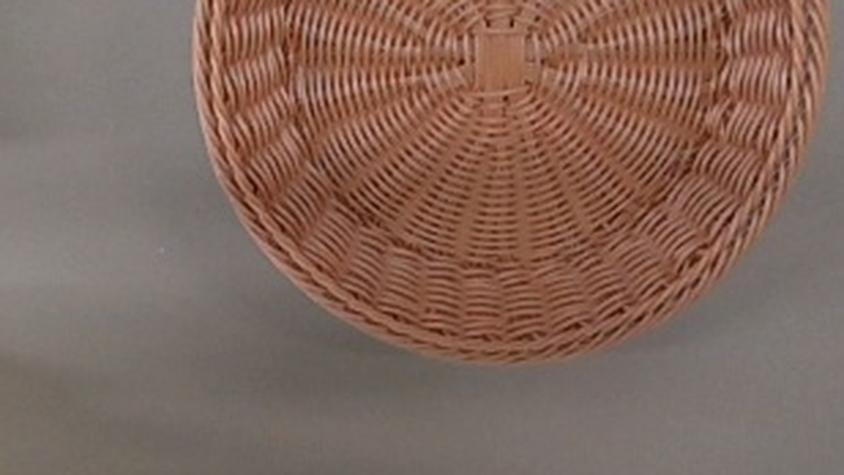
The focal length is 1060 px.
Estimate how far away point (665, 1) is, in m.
0.517
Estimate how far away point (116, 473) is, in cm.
64.9
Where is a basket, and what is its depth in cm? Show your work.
Position in the image: (512, 23)
Opposite edges: (195, 40), (823, 40)
Span in the image = 823 - 195 = 628 px
Actual span ~ 28.8 cm
Distance from the camera = focal length * actual span / span in the image = 1060 * 28.8 / 628 = 48.6 cm
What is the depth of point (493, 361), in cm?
54.4
